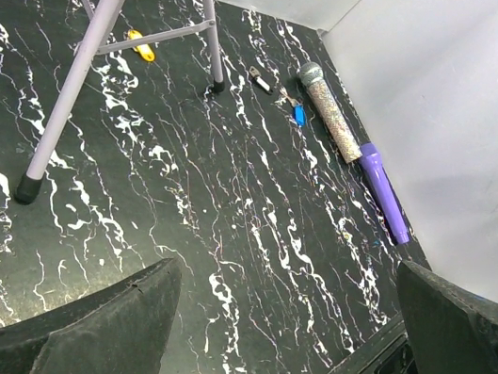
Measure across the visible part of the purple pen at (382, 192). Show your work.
True size ~ 23.2 cm
Opposite edges: (364, 144), (401, 243)
Size in the image = sqrt((401 - 364)**2 + (243 - 144)**2) = 106 px
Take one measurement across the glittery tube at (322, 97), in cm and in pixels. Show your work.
True size ~ 22.3 cm
Opposite edges: (306, 64), (354, 160)
Size in the image = sqrt((354 - 306)**2 + (160 - 64)**2) = 107 px
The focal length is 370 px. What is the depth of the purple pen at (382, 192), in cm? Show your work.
Depth = focal length * true size / size in the image = 370 * 23.2 / 106 = 81.0 cm
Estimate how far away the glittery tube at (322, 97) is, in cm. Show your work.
Depth = focal length * true size / size in the image = 370 * 22.3 / 107 = 77.1 cm
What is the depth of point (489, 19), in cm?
71.8
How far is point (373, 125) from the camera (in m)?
0.935
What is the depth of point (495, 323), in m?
0.081
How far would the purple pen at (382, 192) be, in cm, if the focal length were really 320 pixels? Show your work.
Depth = focal length * true size / size in the image = 320 * 23.2 / 106 = 70.0 cm
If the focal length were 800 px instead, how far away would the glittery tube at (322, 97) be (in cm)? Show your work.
Depth = focal length * true size / size in the image = 800 * 22.3 / 107 = 166.7 cm
